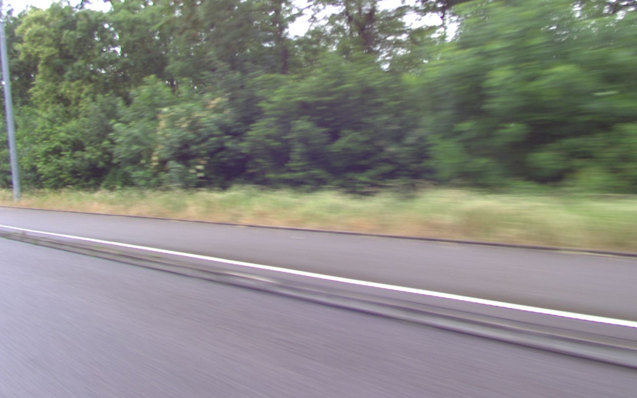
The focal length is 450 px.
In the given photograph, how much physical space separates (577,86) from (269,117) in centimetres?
938

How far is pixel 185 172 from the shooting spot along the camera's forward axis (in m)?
14.3

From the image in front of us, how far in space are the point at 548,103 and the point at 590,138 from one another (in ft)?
3.53

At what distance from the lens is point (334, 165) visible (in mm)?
12858

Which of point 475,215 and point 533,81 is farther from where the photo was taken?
point 533,81

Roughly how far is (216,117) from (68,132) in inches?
445

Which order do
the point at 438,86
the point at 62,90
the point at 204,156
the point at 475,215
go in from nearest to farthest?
the point at 475,215 → the point at 438,86 → the point at 204,156 → the point at 62,90

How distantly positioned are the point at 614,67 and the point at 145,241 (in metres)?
10.1

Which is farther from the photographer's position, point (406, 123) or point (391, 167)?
point (406, 123)

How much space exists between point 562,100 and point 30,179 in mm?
25008

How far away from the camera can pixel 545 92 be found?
8689 mm

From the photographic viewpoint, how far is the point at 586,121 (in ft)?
29.4

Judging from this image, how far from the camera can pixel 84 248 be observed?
29.5 ft

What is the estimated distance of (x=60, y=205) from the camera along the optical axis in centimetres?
1767

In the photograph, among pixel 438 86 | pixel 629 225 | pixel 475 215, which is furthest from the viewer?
pixel 438 86

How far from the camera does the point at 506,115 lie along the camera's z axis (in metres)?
9.22

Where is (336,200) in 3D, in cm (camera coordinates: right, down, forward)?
(38, 3, 983)

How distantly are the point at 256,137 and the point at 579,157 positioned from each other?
840 centimetres

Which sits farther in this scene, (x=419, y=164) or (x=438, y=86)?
(x=419, y=164)

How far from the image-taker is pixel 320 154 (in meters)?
13.5

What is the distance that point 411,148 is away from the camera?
12041 millimetres

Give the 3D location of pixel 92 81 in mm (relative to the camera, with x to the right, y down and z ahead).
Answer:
(-11974, -6028, 23201)

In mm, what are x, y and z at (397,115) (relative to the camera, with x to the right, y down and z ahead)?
(2409, -2494, 13627)
